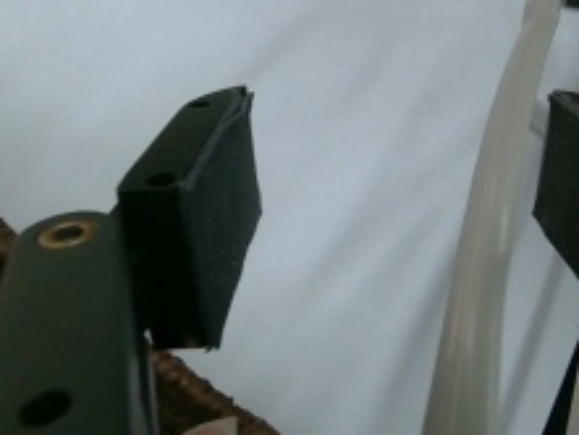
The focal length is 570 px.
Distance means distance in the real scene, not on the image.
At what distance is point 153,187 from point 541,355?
0.281 m

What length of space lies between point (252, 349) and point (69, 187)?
12.0 centimetres

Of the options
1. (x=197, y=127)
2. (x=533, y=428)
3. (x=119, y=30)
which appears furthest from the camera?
(x=119, y=30)

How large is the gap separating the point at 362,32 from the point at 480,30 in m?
0.087

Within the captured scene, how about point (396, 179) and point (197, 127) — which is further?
point (396, 179)

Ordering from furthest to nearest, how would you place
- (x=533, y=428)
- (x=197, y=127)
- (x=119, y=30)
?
(x=119, y=30)
(x=533, y=428)
(x=197, y=127)

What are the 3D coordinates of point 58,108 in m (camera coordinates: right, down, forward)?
(-0.117, -0.057, 0.309)

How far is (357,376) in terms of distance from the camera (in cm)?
28.4

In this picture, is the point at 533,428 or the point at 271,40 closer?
the point at 533,428

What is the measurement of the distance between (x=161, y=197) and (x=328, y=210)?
234 millimetres

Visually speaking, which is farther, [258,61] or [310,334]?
[258,61]

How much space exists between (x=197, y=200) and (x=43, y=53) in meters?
0.275

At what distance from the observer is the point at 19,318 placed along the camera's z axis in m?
0.068

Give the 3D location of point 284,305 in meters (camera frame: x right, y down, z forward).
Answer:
(-0.001, 0.044, 0.291)

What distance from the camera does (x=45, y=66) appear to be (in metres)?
0.316

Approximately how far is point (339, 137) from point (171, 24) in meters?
0.117

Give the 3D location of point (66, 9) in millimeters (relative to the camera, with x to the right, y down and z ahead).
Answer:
(-122, -117, 329)

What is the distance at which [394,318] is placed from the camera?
296 mm

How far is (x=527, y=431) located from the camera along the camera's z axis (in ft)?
0.936

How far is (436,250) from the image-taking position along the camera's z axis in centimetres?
31.2

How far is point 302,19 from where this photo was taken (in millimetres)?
352

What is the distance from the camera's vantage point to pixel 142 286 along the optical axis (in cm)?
8.7

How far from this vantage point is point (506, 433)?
283 mm
